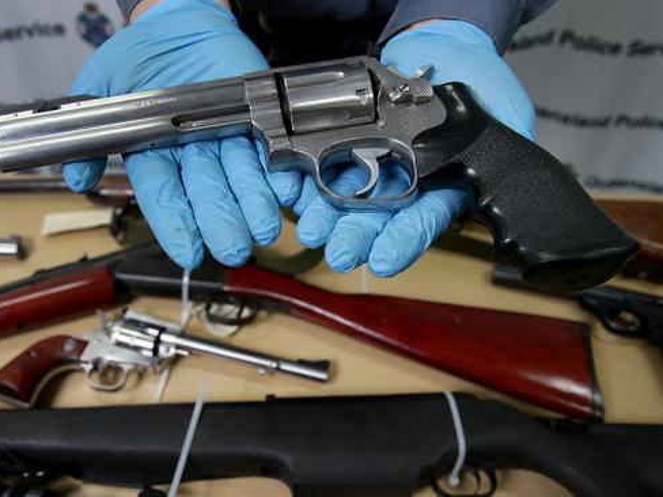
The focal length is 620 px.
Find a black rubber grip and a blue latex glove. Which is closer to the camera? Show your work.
Black rubber grip: pixel (522, 197), depth ≈ 30.3 cm
Blue latex glove: pixel (436, 200), depth ≈ 33.7 cm
Comparison: 30.3 < 33.7
Answer: black rubber grip
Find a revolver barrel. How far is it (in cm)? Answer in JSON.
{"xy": [118, 124], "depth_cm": 31.9}
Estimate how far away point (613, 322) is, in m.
0.429
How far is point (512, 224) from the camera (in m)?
0.301
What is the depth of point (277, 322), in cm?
44.0
